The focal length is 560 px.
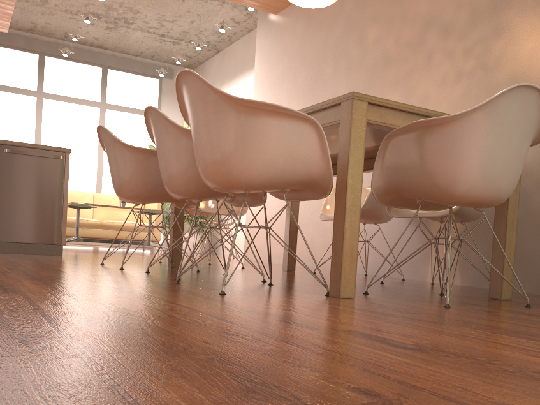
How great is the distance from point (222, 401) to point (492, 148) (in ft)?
6.12

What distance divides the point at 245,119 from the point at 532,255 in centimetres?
218

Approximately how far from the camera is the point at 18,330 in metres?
1.05

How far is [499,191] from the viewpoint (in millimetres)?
2283

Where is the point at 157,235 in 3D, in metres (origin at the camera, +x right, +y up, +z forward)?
(-1.69, -0.49, 8.44)

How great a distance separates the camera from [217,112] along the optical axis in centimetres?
220

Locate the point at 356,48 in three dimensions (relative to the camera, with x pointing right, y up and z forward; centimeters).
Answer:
(77, 136, 520)

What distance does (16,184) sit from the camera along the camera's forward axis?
14.9 ft

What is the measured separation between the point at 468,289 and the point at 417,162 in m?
1.45

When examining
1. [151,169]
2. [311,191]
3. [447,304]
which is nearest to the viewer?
[447,304]

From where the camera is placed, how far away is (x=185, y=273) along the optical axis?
323cm

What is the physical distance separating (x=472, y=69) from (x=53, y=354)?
3.75 meters

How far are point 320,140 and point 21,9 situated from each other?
7.78 m

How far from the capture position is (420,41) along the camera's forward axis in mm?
4483

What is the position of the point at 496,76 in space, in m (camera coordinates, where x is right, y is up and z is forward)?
(1.49, 0.82, 3.81)

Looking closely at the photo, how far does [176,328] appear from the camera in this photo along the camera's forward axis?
1191 mm

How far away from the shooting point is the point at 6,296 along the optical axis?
158 cm

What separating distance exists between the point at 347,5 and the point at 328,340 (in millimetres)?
4750

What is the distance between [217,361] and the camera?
0.88 meters

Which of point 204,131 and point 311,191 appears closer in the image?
point 204,131

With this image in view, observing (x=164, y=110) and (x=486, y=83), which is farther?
(x=164, y=110)

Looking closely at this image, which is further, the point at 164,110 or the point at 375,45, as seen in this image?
the point at 164,110

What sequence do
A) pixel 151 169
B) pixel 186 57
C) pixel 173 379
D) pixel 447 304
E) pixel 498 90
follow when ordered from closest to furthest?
pixel 173 379
pixel 447 304
pixel 151 169
pixel 498 90
pixel 186 57
